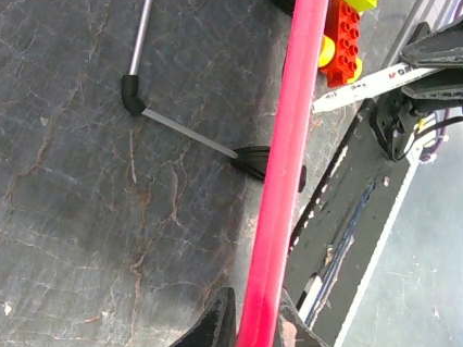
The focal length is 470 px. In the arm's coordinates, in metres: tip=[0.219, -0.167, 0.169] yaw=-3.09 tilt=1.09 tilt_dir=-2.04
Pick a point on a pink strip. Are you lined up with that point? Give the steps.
Pink strip: pixel (262, 292)
Spot straight below the gripper: (50, 271)
Offset right in the image ≈ -0.032 m (measured in the arm's xy plane; from this camera angle, the point appears right of the landing spot)
Offset up in the image ≈ 0.007 m (measured in the arm's xy plane; from this camera angle, the point appears below the landing spot)
Image right, in the arm's axes = (cos(yaw), sin(yaw)) = (cos(-3.09), sin(-3.09)) = (-0.999, -0.052)
Image up, in the arm's axes = (-sin(yaw), cos(yaw)) = (0.052, -0.999)
Move = offset right * image right + offset up * image up = -0.032 * (-0.999, -0.052) + 0.007 * (0.052, -0.999) = (0.032, -0.005) m
Target = tip + move = (0.219, -0.167) + (0.032, -0.005) = (0.251, -0.172) m
Length of the move = sqrt(0.032^2 + (-0.005)^2) = 0.032 m
Lined up (within 0.02 m)? 0.032 >= 0.02, so no
